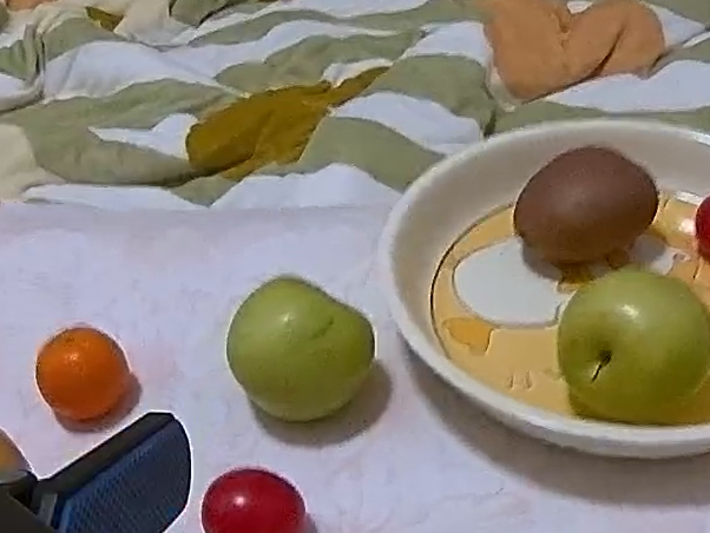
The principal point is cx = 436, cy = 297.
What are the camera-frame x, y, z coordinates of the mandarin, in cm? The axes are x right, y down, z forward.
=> (-14.3, 6.1, 30.7)
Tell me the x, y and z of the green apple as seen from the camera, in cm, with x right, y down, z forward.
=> (-5.5, 4.7, 29.7)
